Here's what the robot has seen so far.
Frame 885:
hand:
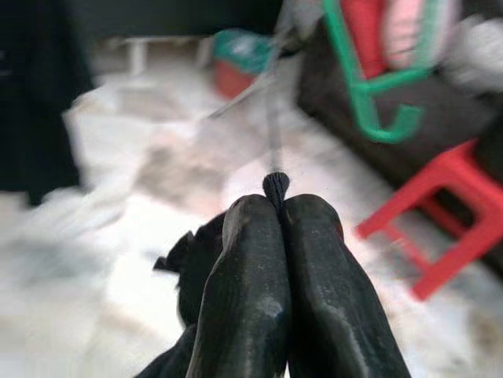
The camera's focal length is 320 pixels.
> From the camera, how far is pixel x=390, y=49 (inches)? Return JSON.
{"answer_in": 33.3}
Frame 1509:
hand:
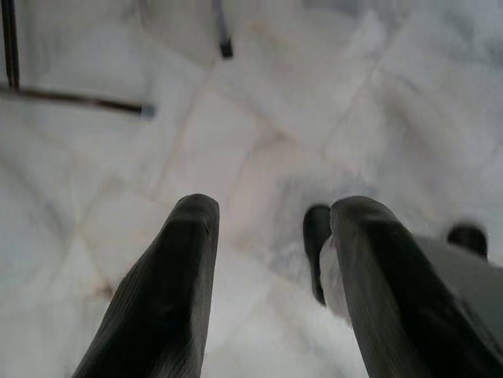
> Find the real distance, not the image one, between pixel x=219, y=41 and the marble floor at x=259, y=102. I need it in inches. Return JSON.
{"answer_in": 5.6}
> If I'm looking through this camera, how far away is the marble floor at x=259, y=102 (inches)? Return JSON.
{"answer_in": 25.0}
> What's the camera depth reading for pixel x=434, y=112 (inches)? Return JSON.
{"answer_in": 24.1}
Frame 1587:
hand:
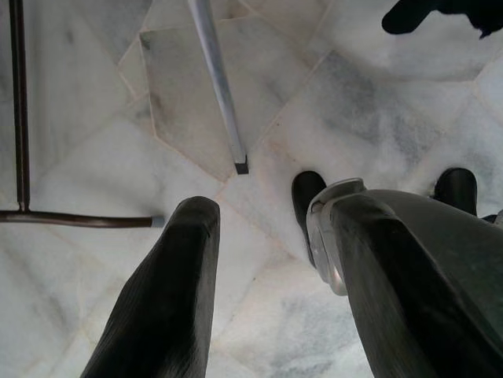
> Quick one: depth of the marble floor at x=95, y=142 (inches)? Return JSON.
{"answer_in": 25.4}
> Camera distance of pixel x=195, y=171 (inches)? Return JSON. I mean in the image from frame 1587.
{"answer_in": 25.0}
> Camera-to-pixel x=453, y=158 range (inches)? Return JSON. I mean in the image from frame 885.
{"answer_in": 34.3}
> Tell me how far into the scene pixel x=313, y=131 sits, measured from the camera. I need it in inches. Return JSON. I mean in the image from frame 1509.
{"answer_in": 24.7}
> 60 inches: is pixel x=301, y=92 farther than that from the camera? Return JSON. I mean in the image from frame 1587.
{"answer": false}
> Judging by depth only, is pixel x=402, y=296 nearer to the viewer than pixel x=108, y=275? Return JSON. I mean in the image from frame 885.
{"answer": false}
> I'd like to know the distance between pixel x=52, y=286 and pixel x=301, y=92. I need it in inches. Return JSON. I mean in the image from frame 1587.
{"answer_in": 26.2}
